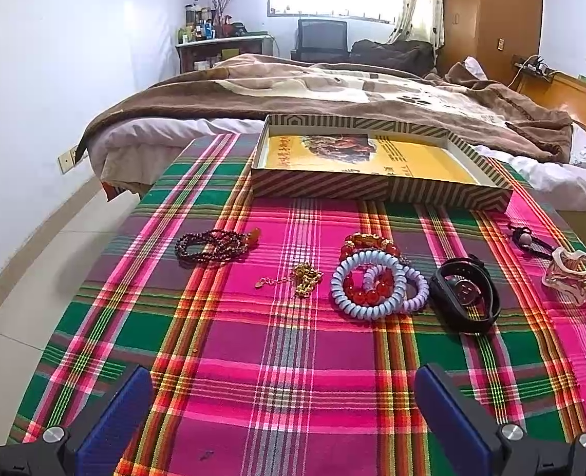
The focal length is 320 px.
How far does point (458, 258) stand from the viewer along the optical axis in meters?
0.27

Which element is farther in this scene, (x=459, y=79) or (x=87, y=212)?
(x=459, y=79)

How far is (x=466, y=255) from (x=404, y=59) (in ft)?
8.05

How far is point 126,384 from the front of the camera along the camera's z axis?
0.08 m

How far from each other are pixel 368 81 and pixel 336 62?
130.1 centimetres

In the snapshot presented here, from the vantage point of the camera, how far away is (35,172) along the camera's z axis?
3.371 ft

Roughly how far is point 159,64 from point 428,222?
2385 millimetres

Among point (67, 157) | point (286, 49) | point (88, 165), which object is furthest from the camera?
point (286, 49)

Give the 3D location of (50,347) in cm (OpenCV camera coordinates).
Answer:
(-18.6, 7.8, 17.7)

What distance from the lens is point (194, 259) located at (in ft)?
0.85

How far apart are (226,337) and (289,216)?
153 millimetres

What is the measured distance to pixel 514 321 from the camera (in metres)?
0.21

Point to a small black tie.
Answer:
[526, 239]

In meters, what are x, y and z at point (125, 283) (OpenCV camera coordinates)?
(-0.140, 0.036, 0.237)

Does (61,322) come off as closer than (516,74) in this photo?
Yes

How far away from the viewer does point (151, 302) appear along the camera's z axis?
222mm

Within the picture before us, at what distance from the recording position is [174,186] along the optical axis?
1.232ft

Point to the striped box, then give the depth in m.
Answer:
(378, 194), 0.340 m

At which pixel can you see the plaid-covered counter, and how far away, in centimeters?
(288, 376), 17.6 centimeters

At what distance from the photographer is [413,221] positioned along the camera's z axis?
1.046ft
